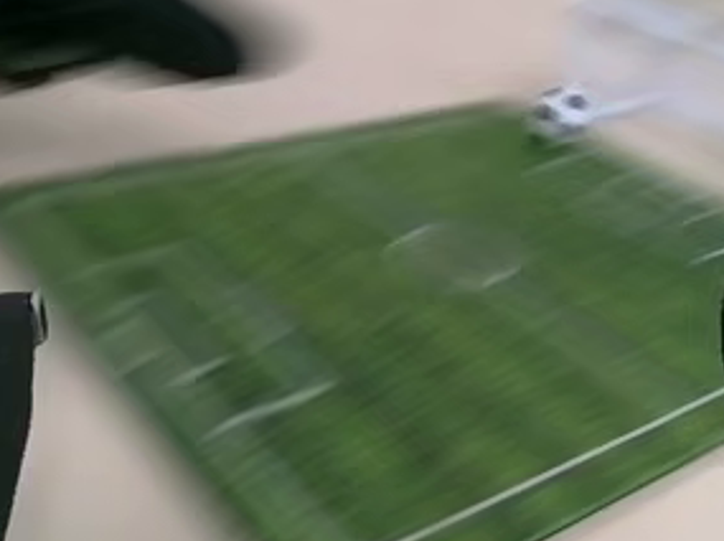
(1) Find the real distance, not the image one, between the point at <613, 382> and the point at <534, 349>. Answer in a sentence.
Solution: The point at <534, 349> lies at a distance from the point at <613, 382> of about 0.024 meters.
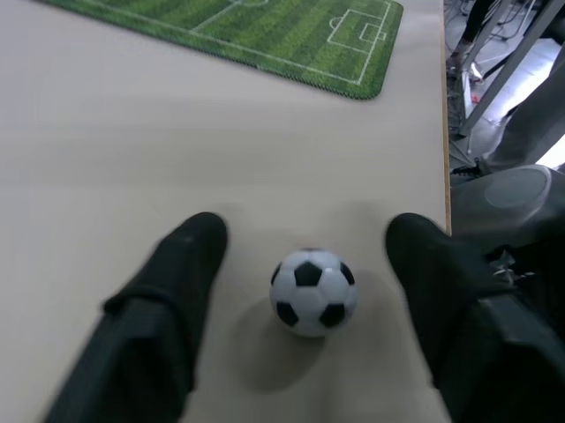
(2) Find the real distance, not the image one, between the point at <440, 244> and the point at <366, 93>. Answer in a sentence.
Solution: The point at <366, 93> lies at a distance from the point at <440, 244> of about 0.126 meters.
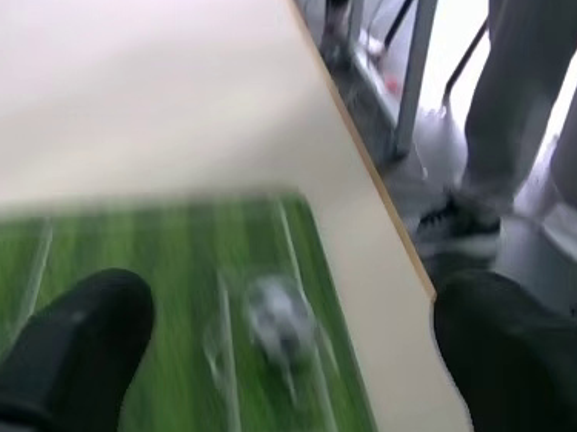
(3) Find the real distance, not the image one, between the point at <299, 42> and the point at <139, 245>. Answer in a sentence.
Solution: The point at <139, 245> lies at a distance from the point at <299, 42> of about 0.255 meters.
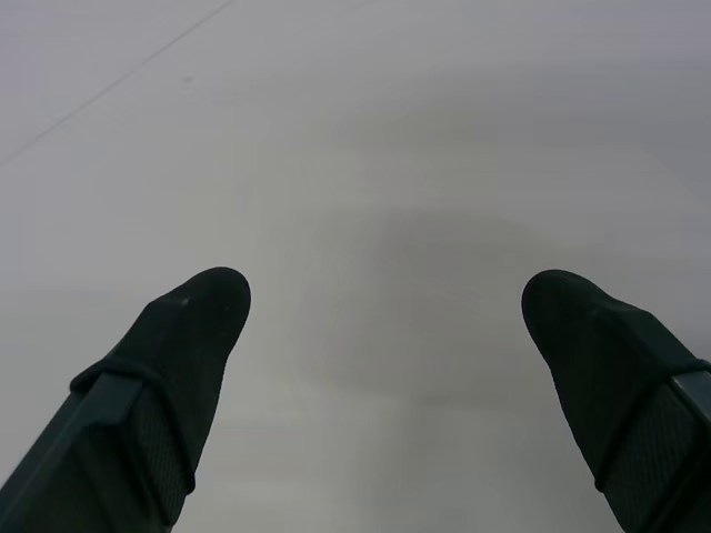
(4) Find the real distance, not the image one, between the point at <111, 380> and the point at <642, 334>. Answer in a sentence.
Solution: The point at <642, 334> lies at a distance from the point at <111, 380> of about 0.080 meters.
